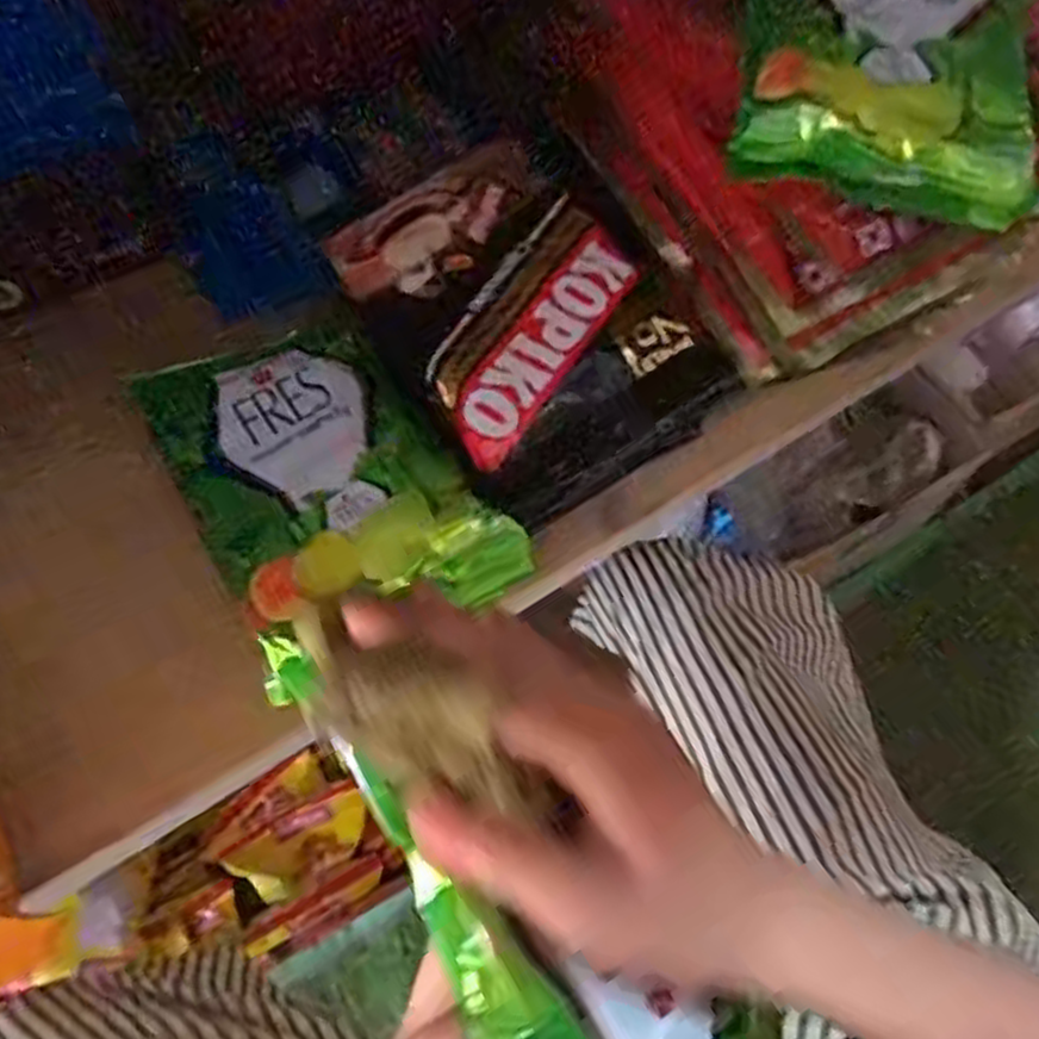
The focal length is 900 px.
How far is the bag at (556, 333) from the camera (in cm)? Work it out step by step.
Endpoints: (425, 178), (639, 467)
True span ≈ 18.8 cm
Apparent span = √((639 - 425)² + (467 - 178)²) = 360 px
Distance = focal length × true span / apparent span = 900 × 18.8 / 360 = 47.0 cm
